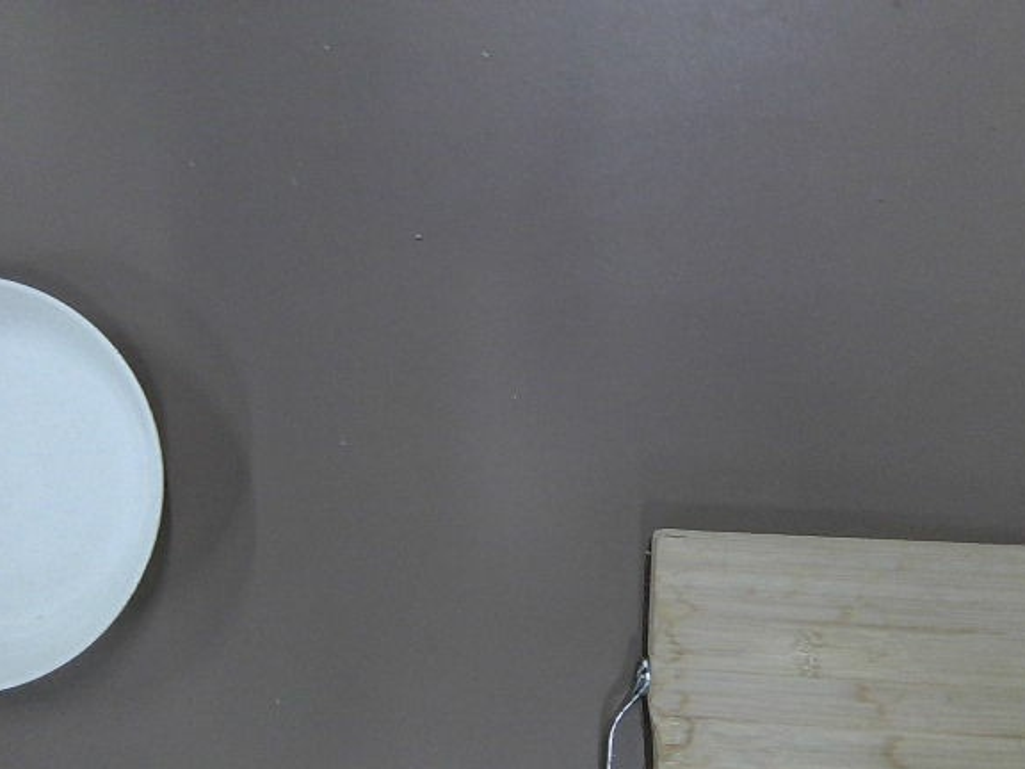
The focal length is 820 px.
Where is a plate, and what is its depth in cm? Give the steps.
Position in the image: (52, 481)
Opposite edges: (51, 298), (51, 670)
Apparent size = 670 − 298 = 372 px
Actual size ≈ 17.6 cm
Depth = focal length × actual size / apparent size = 820 × 17.6 / 372 = 38.8 cm
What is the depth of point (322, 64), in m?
0.41
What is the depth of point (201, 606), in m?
0.41
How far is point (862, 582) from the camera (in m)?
0.38
